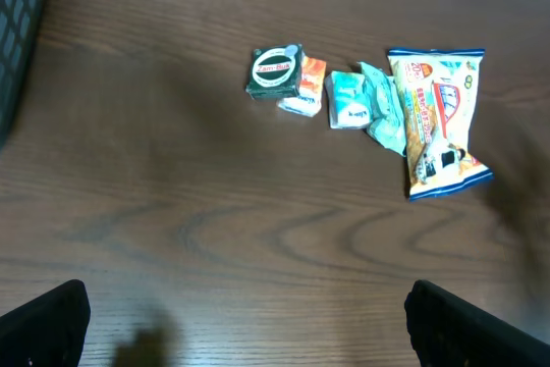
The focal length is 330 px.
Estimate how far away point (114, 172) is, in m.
0.38
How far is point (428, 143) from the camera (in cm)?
43.0
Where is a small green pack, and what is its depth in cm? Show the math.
Pixel: (275, 71)
Edges: (274, 47), (274, 98)
Apparent size = 98 - 47 = 51 px
Real size ~ 6.6 cm
Depth = focal length * real size / apparent size = 330 * 6.6 / 51 = 42.7 cm
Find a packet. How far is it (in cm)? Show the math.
Pixel: (436, 74)
Edges: (435, 49), (456, 191)
Apparent size = sqrt((456 - 435)**2 + (191 - 49)**2) = 144 px
Real size ~ 20.6 cm
Depth = focal length * real size / apparent size = 330 * 20.6 / 144 = 47.2 cm
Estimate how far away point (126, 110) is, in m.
0.40
